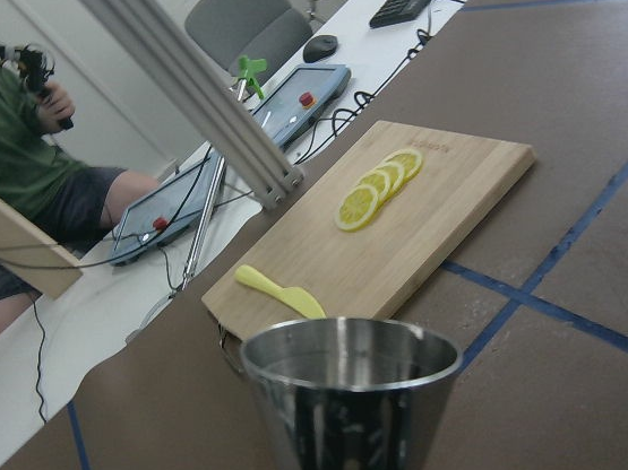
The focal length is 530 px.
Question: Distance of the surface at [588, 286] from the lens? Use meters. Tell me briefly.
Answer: Looks like 0.387 m.

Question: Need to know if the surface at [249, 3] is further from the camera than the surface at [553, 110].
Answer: Yes

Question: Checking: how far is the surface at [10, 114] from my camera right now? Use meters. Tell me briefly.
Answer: 1.433 m from the camera.

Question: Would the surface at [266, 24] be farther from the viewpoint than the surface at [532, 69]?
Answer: Yes

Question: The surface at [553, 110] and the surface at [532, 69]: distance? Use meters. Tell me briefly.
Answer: About 0.091 m apart.

